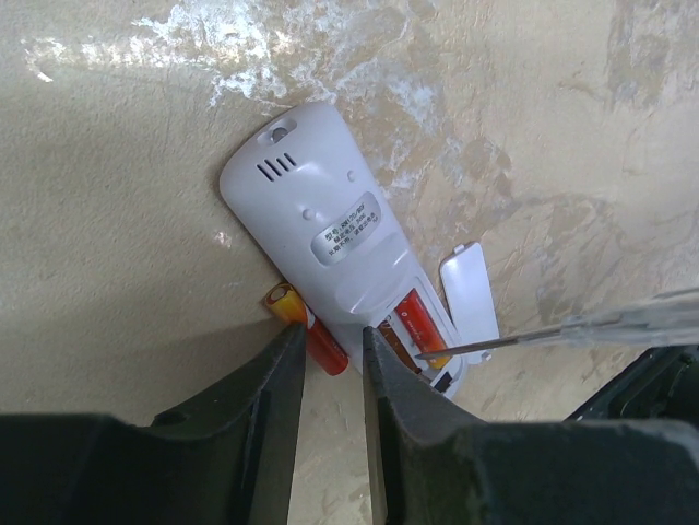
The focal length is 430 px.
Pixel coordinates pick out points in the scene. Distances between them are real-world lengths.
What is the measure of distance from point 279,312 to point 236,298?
0.050ft

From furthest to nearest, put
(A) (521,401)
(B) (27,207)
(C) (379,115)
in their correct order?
(A) (521,401), (C) (379,115), (B) (27,207)

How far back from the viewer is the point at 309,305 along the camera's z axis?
0.485 ft

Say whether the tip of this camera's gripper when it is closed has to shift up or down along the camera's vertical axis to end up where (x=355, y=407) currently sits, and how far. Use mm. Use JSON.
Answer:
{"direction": "down", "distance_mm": 38}

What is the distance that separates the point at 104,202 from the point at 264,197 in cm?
4.3

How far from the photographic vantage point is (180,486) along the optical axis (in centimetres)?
4.9

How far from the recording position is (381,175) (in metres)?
0.16

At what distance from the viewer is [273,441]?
0.09 metres

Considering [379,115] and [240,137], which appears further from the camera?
[379,115]

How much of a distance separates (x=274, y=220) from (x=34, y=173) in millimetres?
60

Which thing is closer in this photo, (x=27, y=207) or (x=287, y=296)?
(x=27, y=207)

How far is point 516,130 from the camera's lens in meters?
0.20

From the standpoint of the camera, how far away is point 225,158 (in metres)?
0.13

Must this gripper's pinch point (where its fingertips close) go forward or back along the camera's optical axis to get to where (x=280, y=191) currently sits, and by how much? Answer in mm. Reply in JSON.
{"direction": "back", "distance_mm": 29}

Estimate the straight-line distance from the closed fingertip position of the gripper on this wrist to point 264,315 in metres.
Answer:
0.03

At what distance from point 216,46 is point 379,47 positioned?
5.8cm

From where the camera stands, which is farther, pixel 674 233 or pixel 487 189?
pixel 674 233

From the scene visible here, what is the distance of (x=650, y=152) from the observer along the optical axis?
28.5cm

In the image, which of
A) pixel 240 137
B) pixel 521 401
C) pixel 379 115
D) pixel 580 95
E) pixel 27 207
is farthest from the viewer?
pixel 521 401

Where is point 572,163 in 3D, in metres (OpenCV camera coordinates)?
(0.120, -0.057, 0.235)

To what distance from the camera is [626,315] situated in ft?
0.34

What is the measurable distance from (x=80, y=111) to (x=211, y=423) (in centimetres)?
8.7

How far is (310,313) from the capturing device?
151mm

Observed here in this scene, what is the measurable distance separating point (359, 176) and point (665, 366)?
0.39 meters

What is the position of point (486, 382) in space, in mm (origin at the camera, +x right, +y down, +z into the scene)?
(74, 66, 242)

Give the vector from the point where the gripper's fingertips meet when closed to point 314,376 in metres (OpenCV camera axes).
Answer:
(-0.009, 0.020, 0.021)

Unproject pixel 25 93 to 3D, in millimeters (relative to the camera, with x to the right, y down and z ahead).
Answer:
(-78, -40, 99)
